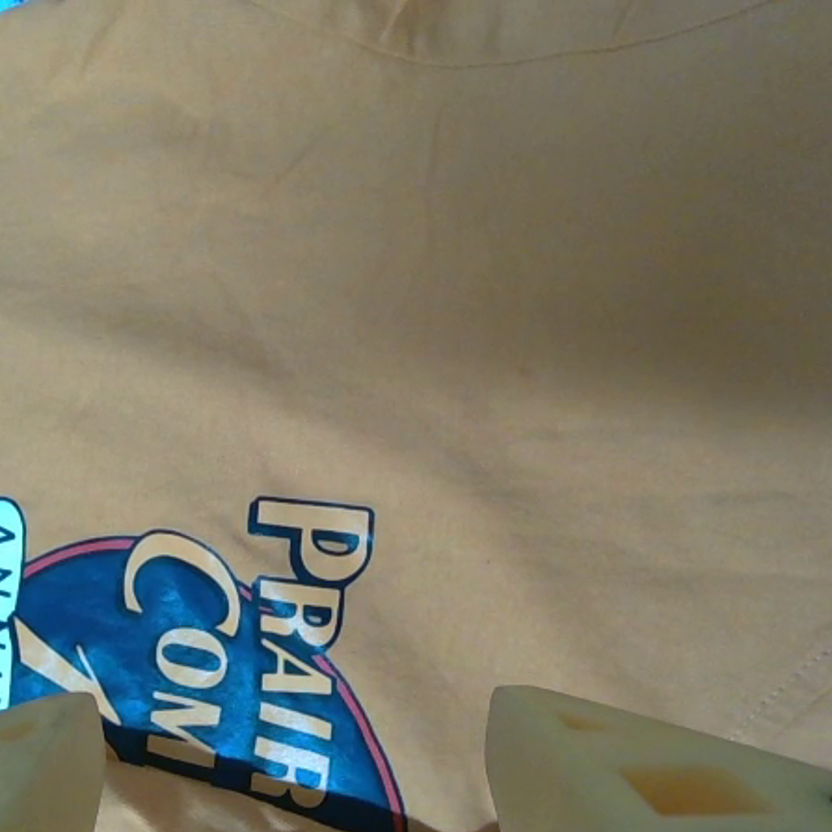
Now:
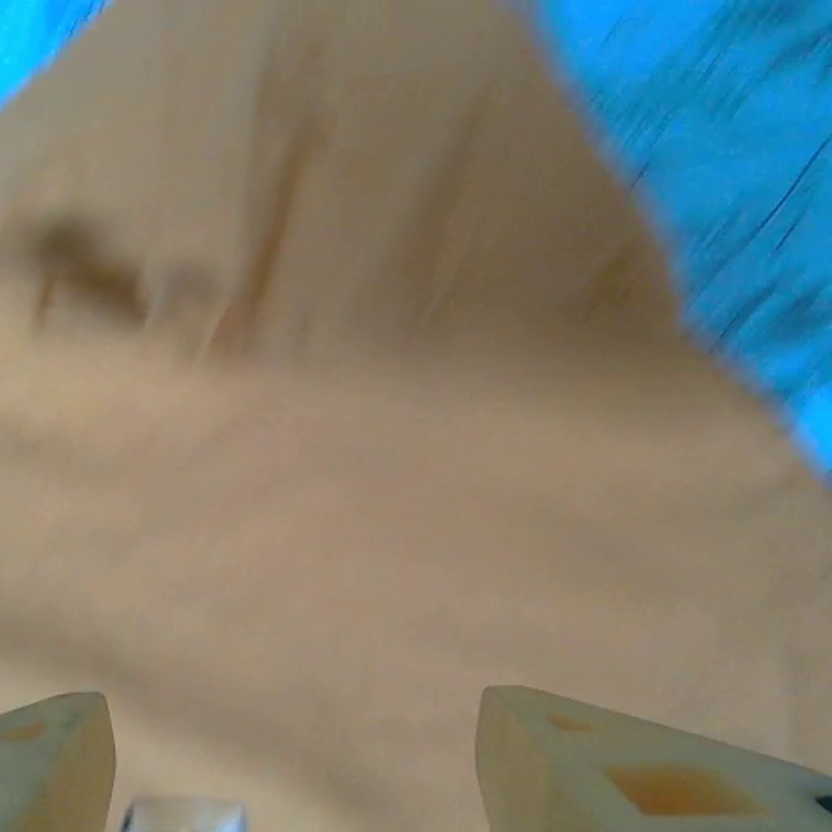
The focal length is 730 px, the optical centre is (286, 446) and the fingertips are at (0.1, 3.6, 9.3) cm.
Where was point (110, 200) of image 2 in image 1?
out of view
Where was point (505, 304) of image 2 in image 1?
out of view
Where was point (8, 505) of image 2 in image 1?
[159, 193]
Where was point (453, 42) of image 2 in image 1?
out of view
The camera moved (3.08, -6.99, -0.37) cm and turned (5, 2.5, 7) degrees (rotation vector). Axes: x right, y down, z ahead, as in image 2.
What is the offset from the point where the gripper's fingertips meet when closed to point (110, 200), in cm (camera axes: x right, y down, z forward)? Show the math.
Match in image 1: out of view, so can't triangulate
Depth ≈ 22.6 cm
Right of the camera = (x - centre x) * depth / focal length = (110 - 286) * 22.6 / 730 = -5.4 cm
Down from the camera = (y - centre y) * depth / focal length = (200 - 446) * 22.6 / 730 = -7.6 cm
Offset = (right, down, depth) - fingertips = (-5.4, -7.6, 22.6) - (0.1, 3.6, 9.3) = (-5.5, -11.2, 13.3) cm
Between the fingers? no
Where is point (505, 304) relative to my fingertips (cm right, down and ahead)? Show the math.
Match in image 1: out of view, so can't triangulate
Depth ≈ 19.2 cm
Right of the camera = (x - centre x) * depth / focal length = (505 - 286) * 19.2 / 730 = 5.8 cm
Down from the camera = (y - centre y) * depth / focal length = (304 - 446) * 19.2 / 730 = -3.7 cm
Offset = (right, down, depth) - fingertips = (5.8, -3.7, 19.2) - (0.1, 3.6, 9.3) = (5.7, -7.3, 9.9) cm
Between the fingers? no
